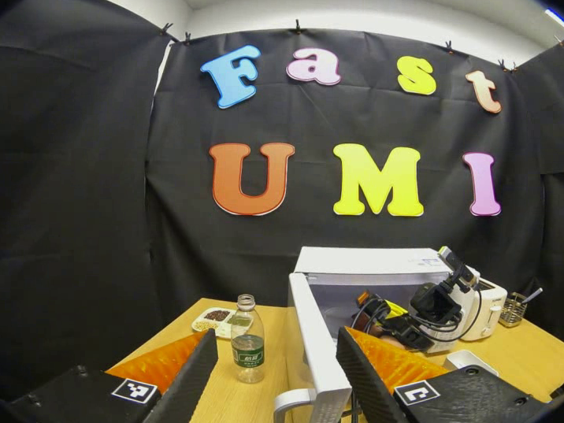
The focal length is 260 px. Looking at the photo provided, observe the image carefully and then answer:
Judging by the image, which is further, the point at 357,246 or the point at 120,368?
the point at 357,246

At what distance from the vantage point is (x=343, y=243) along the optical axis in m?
0.842

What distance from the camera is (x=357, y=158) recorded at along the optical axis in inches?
33.94

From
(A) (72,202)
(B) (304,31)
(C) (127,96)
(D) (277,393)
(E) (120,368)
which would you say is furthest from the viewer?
(B) (304,31)

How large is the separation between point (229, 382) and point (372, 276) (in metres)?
0.361

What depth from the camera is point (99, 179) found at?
2.097 feet

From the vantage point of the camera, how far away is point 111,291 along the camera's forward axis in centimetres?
65.8

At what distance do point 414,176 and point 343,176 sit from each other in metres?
0.271

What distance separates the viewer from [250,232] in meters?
0.849

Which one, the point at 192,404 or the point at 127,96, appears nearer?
the point at 192,404

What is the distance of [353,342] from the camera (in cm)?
11.6

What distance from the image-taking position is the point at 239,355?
1.182ft

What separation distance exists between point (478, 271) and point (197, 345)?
106.8cm

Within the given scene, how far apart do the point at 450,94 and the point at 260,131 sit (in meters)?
0.849

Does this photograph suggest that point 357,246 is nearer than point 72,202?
No

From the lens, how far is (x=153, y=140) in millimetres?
838

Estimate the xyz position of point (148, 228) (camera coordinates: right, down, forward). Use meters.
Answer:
(-0.490, 0.068, 0.831)

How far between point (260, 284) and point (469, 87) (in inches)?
52.23

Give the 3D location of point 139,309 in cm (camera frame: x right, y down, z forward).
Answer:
(-52.4, 40.3, 75.1)

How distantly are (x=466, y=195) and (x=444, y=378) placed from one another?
0.961 m

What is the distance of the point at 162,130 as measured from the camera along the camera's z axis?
33.31 inches

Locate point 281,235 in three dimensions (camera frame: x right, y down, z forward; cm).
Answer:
(-0.1, 9.1, 84.8)

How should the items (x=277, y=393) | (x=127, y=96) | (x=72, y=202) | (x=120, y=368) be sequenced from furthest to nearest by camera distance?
(x=127, y=96) > (x=72, y=202) > (x=277, y=393) > (x=120, y=368)
